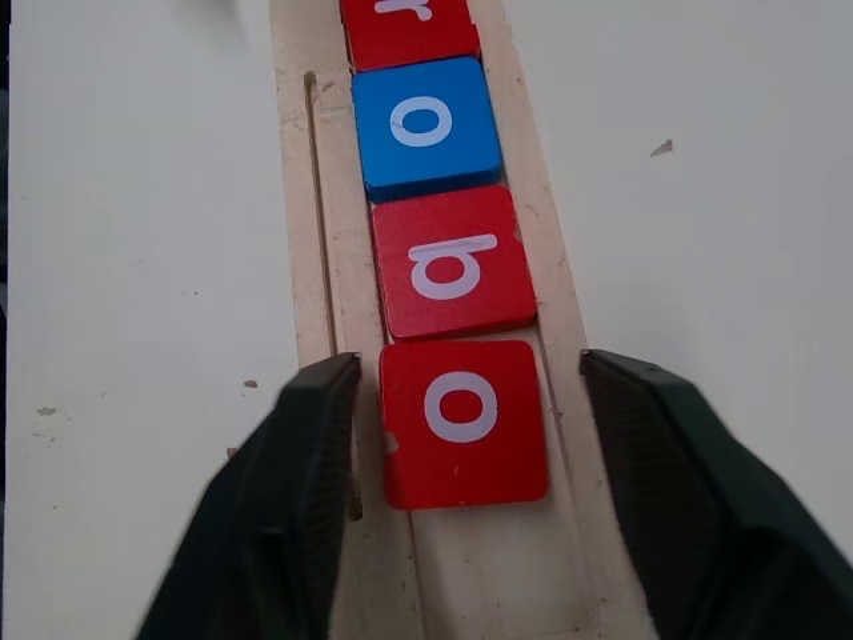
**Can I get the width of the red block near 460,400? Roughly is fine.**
3 cm.

